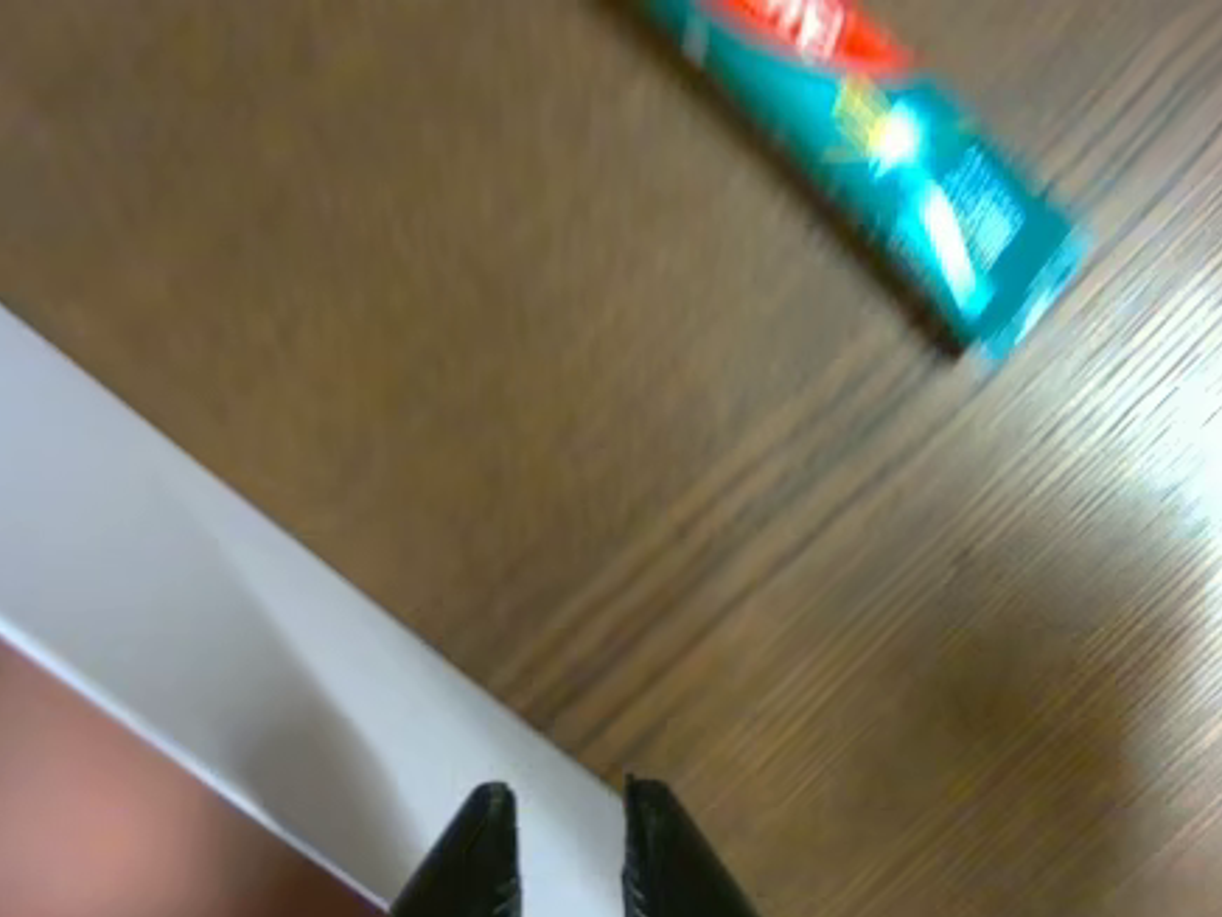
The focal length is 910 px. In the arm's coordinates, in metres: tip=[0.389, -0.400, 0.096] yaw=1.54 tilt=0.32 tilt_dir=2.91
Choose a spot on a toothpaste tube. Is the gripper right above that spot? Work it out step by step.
Toothpaste tube: at (811, 68)
Going straight down, the gripper lands at: (544, 596)
Error right in the image ≈ 0.047 m
Error up in the image ≈ 0.102 m
Image right, in the arm's axes = (cos(yaw), sin(yaw)) = (cos(1.54), sin(1.54)) = (0.031, 1.000)
Image up, in the arm's axes = (-sin(yaw), cos(yaw)) = (-1.000, 0.031)
Move = error right * image right + error up * image up = 0.047 * (0.031, 1.000) + 0.102 * (-1.000, 0.031) = (-0.101, 0.050) m
Goal = tip + move = (0.389, -0.400) + (-0.101, 0.050) = (0.288, -0.350) m
Length of the move = sqrt((-0.101)^2 + 0.050^2) = 0.113 m
Lined up (within 0.02 m)? 0.113 >= 0.02, so no
